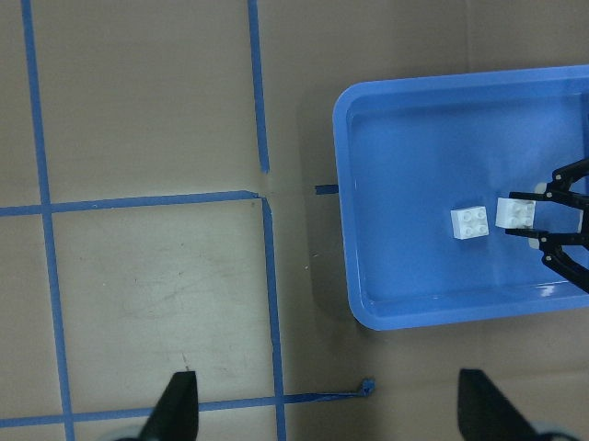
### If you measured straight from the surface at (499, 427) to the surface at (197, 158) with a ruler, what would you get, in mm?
About 418 millimetres, straight-line.

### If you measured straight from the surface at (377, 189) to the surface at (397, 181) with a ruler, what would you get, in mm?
About 24 millimetres, straight-line.

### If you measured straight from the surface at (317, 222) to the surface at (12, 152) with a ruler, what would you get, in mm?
About 344 millimetres, straight-line.

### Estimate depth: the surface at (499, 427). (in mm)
Somewhere near 115 millimetres.

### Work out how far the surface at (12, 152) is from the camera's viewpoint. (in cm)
That's 47 centimetres.

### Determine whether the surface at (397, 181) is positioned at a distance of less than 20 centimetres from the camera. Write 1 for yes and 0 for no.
0

